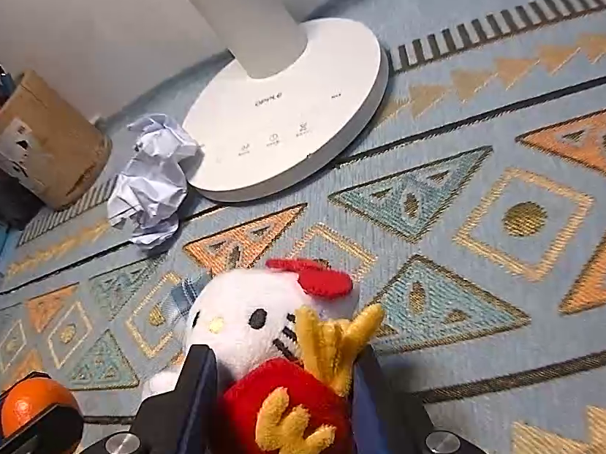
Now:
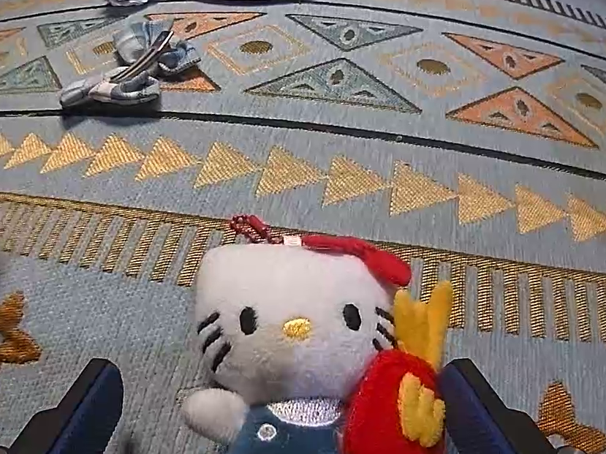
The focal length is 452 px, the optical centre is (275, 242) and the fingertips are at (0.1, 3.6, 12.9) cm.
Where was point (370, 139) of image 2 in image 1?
[478, 397]
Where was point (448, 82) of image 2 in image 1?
[550, 240]
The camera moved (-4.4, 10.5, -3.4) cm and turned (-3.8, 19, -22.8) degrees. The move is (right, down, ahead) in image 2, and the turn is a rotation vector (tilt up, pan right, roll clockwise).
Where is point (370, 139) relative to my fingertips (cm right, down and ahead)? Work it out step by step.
Match in image 1: (478, 397)
Lens distortion: too large to triangulate
Depth by eye: about 19.3 cm
Right of the camera: about 4.2 cm
Down from the camera: about -4.6 cm
Offset = (right, down, depth) - fingertips = (4.2, -4.6, 19.3) - (0.1, 3.6, 12.9) = (4.1, -8.2, 6.4) cm
Between the fingers? no
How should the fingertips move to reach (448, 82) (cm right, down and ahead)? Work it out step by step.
Match in image 1: (550, 240)
Lens distortion: too large to triangulate
Depth by eye: about 21.7 cm
Right of the camera: about 9.2 cm
Down from the camera: about -8.5 cm
Offset = (right, down, depth) - fingertips = (9.2, -8.5, 21.7) - (0.1, 3.6, 12.9) = (9.1, -12.1, 8.8) cm
Between the fingers? no
